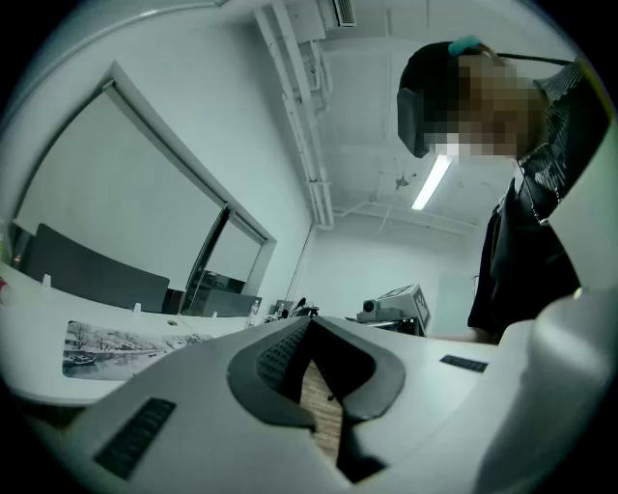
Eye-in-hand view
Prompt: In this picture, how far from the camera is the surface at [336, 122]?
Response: Approx. 1.49 metres.

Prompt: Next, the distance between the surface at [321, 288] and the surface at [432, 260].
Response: Approx. 2.25 metres.

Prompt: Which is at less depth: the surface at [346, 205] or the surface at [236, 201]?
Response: The surface at [236, 201].

